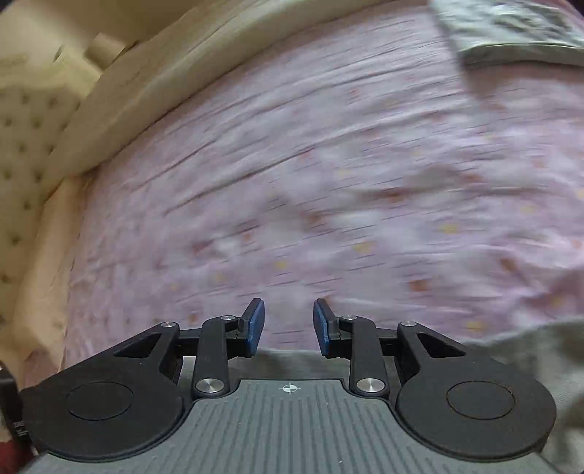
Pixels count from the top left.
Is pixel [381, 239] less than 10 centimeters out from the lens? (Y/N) N
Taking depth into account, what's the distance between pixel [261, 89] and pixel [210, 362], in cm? 45.4 centimeters
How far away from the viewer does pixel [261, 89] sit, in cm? 41.0 centimeters
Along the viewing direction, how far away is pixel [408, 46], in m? 0.294 meters
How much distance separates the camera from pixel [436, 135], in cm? 23.3 centimeters
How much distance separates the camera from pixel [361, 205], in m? 0.247 meters
